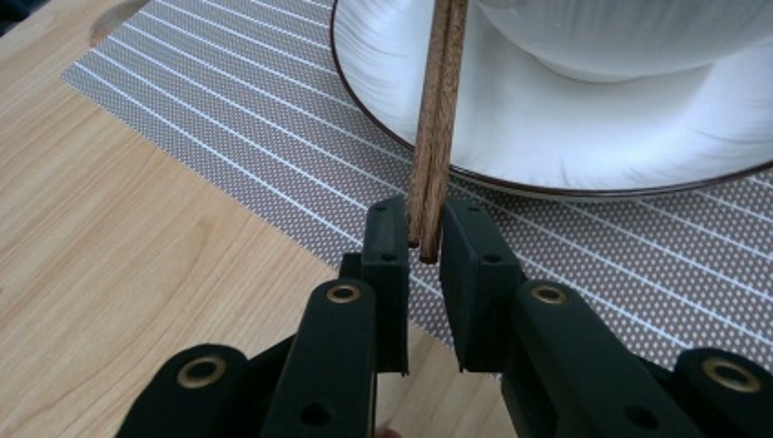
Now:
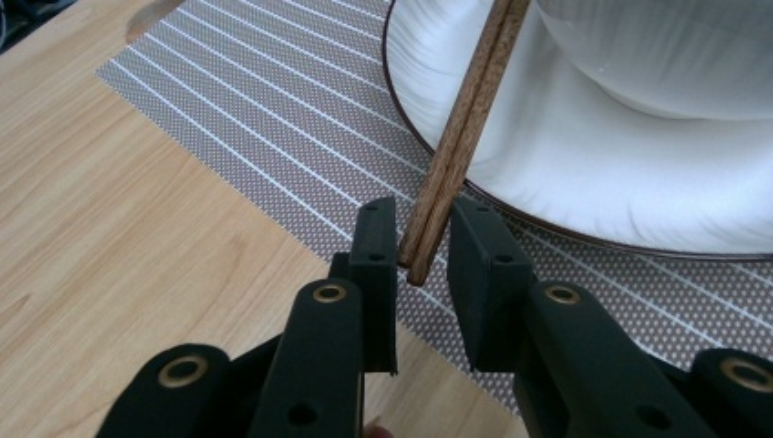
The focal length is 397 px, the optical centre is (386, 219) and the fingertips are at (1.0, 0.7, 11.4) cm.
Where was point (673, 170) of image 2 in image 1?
[609, 128]
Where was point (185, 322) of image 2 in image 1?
[155, 302]
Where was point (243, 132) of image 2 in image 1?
[207, 123]
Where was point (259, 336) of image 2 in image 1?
[227, 309]
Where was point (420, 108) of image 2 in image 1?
[368, 86]
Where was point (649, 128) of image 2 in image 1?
[585, 92]
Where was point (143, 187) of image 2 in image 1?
[111, 180]
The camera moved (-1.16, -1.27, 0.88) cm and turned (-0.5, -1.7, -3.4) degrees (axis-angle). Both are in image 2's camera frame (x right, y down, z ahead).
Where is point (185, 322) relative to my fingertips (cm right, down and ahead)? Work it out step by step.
Match in image 1: (155, 302)
Lens distortion: small
Corrected for the turn = (155, 302) rotated by (0.5, 1.7, 3.4) degrees = (167, 284)
Parallax in y = 284 - 322 = -38 px
Pixels from centre = 284 - 219 = 65 px
Depth = (focal length × move down - pixels from centre × move ahead) / parallax = (397 × (-1.27) - 65 × 0.88) / (-38) = (-504.19 - 57.2) / (-38) = -561.39 / (-38) = 14.8 cm
Right of the camera = (x - centre x) × depth / focal length = (185 - 386) × 14.8 / 397 = -7.5 cm
Down from the camera = (y - centre y) × depth / focal length = (322 - 219) × 14.8 / 397 = 3.8 cm
From the fingertips = (right, down, depth) - fingertips = (-7.5, 3.8, 14.8) - (1.0, 0.7, 11.4) = (-8.5, 3.1, 3.4) cm
Is that point where the fingertips would close? no
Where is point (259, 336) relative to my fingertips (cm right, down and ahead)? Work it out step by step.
Match in image 1: (227, 309)
Lens distortion: small
Corrected for the turn = (227, 309) rotated by (0.5, 1.7, 3.4) degrees = (236, 295)
Parallax in y = 295 - 336 = -41 px
Pixels from centre = 295 - 219 = 76 px
Depth = (focal length × move down - pixels from centre × move ahead) / parallax = (397 × (-1.27) - 76 × 0.88) / (-41) = (-504.19 - 66.88) / (-41) = -571.07 / (-41) = 13.9 cm
Right of the camera = (x - centre x) × depth / focal length = (259 - 386) × 13.9 / 397 = -4.4 cm
Down from the camera = (y - centre y) × depth / focal length = (336 - 219) × 13.9 / 397 = 4.1 cm
From the fingertips = (right, down, depth) - fingertips = (-4.4, 4.1, 13.9) - (1.0, 0.7, 11.4) = (-5.4, 3.4, 2.5) cm
Is that point where the fingertips would close? no
